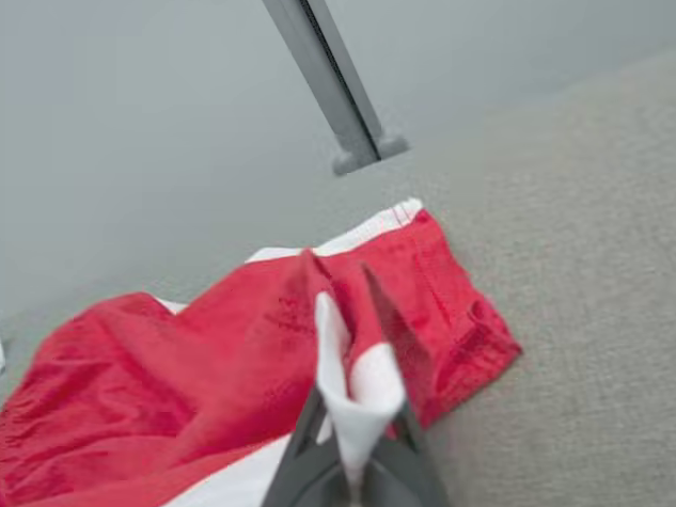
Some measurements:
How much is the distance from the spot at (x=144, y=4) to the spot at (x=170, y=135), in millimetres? 171 millimetres
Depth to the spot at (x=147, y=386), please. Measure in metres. 0.276 metres
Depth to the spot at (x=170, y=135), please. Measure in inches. 31.6 inches
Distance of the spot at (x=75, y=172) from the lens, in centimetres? 85.5 centimetres
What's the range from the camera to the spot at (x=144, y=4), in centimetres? 69.7 centimetres
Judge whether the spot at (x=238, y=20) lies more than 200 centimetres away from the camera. No
